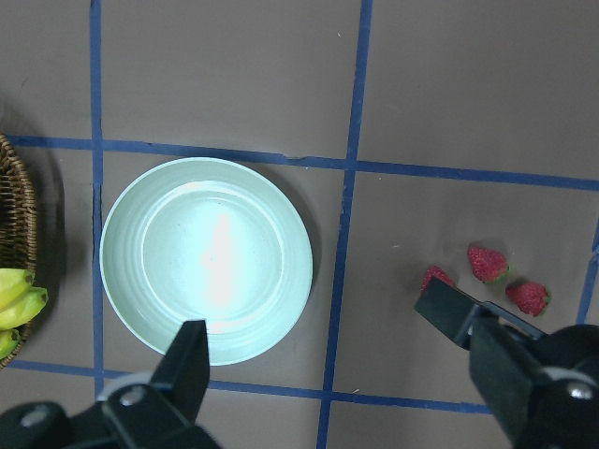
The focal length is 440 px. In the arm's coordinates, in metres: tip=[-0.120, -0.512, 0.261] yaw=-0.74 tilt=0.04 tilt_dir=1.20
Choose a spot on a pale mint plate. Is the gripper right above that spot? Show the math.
Pale mint plate: at (204, 240)
Going straight down, the gripper lands at: (329, 218)
Gap right in the image ≈ -0.119 m
Gap up in the image ≈ -0.019 m
Image right, in the arm's axes = (cos(yaw), sin(yaw)) = (cos(-0.74), sin(-0.74)) = (0.738, -0.674)
Image up, in the arm's axes = (-sin(yaw), cos(yaw)) = (0.674, 0.738)
Move = gap right × image right + gap up × image up = -0.119 × (0.738, -0.674) + (-0.019) × (0.674, 0.738) = (-0.101, 0.066) m
Target = tip + move = (-0.120, -0.512) + (-0.101, 0.066) = (-0.221, -0.446) m
Distance to move = √((-0.101)² + 0.066²) = 0.121 m
Lined up (within 0.02 m)? 0.121 ≥ 0.02, so no
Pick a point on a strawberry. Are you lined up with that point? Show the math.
Strawberry: at (531, 296)
Going straight down, the gripper lands at: (329, 218)
Gap right in the image ≈ 0.180 m
Gap up in the image ≈ -0.071 m
Image right, in the arm's axes = (cos(yaw), sin(yaw)) = (cos(-0.74), sin(-0.74)) = (0.738, -0.674)
Image up, in the arm's axes = (-sin(yaw), cos(yaw)) = (0.674, 0.738)
Move = gap right × image right + gap up × image up = 0.180 × (0.738, -0.674) + (-0.071) × (0.674, 0.738) = (0.085, -0.174) m
Target = tip + move = (-0.120, -0.512) + (0.085, -0.174) = (-0.035, -0.686) m
Distance to move = √(0.085² + (-0.174)²) = 0.194 m
Lined up (within 0.02 m)? 0.194 ≥ 0.02, so no
